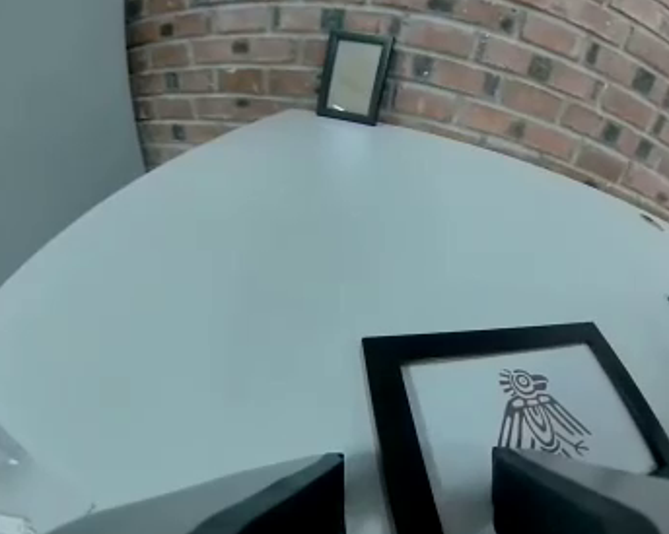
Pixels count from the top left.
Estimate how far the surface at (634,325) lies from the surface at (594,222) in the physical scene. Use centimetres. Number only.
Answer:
21.7
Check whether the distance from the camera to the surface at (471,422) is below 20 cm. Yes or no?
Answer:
Yes.
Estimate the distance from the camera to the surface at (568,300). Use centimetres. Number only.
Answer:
17.7
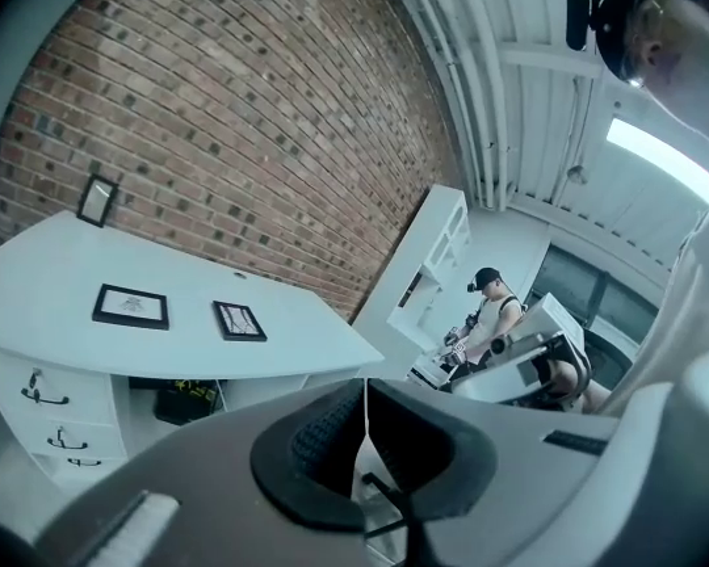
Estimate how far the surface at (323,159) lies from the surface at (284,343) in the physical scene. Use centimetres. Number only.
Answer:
85.1
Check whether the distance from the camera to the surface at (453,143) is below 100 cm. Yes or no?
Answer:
No.
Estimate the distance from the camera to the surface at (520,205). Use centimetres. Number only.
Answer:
205.9
